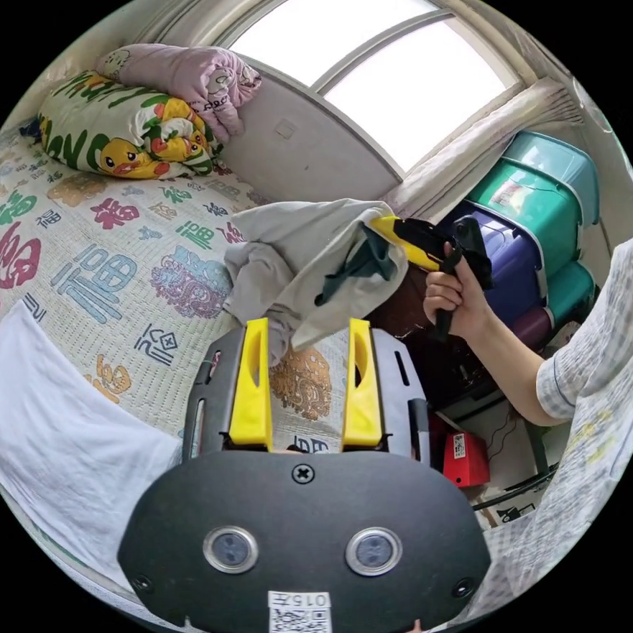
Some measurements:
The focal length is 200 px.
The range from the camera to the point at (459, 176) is 87 cm.
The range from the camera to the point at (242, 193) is 105 cm.
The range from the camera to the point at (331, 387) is 61 cm.
